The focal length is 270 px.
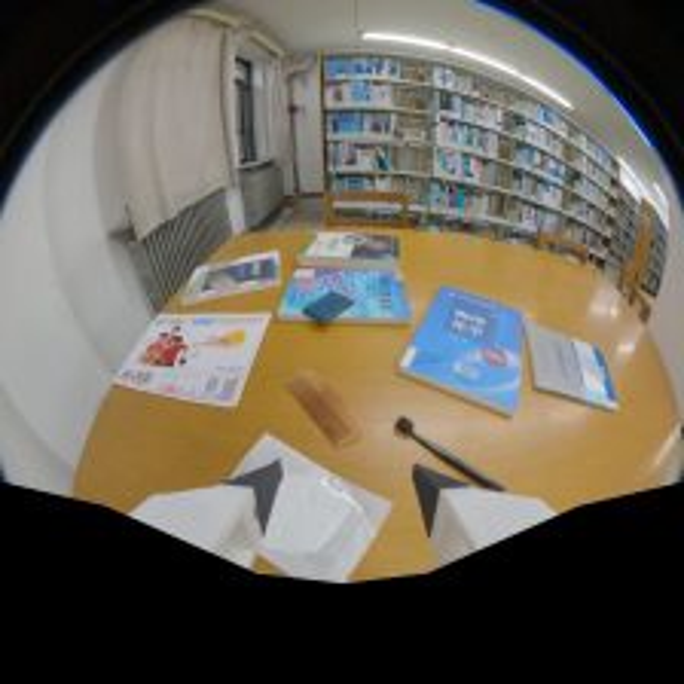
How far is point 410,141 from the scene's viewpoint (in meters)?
1.759

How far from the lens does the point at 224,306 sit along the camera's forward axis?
564 mm

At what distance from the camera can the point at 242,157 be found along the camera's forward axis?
2.853 m

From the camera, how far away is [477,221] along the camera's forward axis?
7.906ft

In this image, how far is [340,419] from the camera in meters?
0.351

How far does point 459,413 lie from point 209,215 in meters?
2.282

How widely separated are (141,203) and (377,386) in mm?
1553

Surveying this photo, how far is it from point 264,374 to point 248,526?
35.1cm

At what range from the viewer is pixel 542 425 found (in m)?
0.319

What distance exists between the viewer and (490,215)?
227.8cm

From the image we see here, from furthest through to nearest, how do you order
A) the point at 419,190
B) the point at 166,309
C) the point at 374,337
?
the point at 419,190 → the point at 166,309 → the point at 374,337

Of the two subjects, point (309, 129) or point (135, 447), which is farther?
point (309, 129)

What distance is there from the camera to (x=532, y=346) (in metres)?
0.437

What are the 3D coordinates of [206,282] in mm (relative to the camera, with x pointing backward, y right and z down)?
(-626, -358, -162)

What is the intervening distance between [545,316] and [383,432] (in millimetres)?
525

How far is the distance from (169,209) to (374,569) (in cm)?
181.8

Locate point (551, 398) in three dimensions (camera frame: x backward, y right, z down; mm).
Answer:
(-354, 369, 97)

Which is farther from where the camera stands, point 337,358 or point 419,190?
point 419,190

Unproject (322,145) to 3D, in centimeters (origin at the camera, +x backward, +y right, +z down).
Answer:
(-181.9, -17.2, -171.5)

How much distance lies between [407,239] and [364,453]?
0.733 meters

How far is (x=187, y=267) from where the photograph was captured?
1675 millimetres

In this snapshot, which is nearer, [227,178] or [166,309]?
[166,309]

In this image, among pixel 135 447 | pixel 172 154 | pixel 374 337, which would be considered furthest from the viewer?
pixel 172 154
